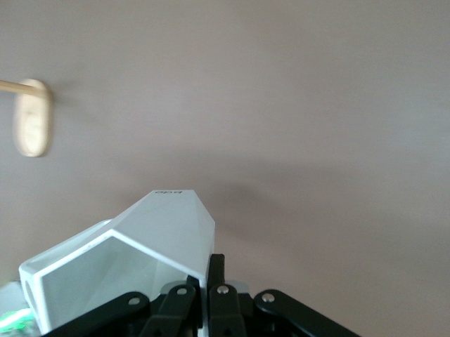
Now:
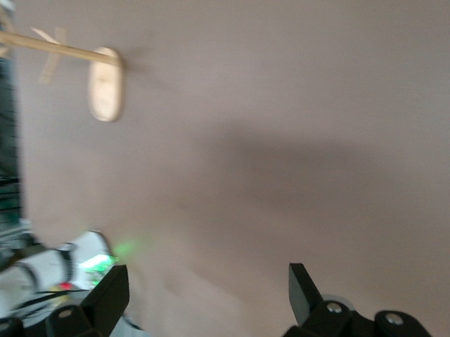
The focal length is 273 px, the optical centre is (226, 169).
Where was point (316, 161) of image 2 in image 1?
[242, 198]
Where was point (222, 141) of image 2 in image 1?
[151, 178]
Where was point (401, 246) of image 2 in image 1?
[328, 283]
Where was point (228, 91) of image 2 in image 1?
[156, 126]
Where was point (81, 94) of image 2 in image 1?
[6, 127]
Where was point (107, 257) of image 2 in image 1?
[30, 311]
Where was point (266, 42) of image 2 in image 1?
[189, 78]
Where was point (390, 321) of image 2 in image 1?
on the gripper
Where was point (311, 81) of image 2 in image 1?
[233, 117]
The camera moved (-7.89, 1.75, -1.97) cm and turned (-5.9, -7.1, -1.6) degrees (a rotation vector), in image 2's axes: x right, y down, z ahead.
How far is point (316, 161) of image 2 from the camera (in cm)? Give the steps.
Same point in image 1: (242, 198)
Lens distortion: small
Without the rotation = (242, 198) rotated by (5.9, 7.1, 1.6) degrees = (276, 171)
Shift in x = 276 - 316 = -40 px
Pixels from centre = 276 - 226 = 50 px
Depth = (focal length * move right - pixels from centre * move ahead) / shift = (273 * (-7.89) - 50 * (-1.97)) / (-40) = (-2153.97 - (-98.5)) / (-40) = -2055.47 / (-40) = 51.4 cm
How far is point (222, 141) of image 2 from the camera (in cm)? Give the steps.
Same point in image 1: (151, 178)
Lens distortion: small
Without the rotation = (151, 178) rotated by (5.9, 7.1, 1.6) degrees = (186, 148)
Shift in x = 186 - 222 = -36 px
Pixels from centre = 186 - 226 = -40 px
Depth = (focal length * move right - pixels from centre * move ahead) / shift = (273 * (-7.89) - (-40) * (-1.97)) / (-36) = (-2153.97 - 78.8) / (-36) = -2232.77 / (-36) = 62.0 cm
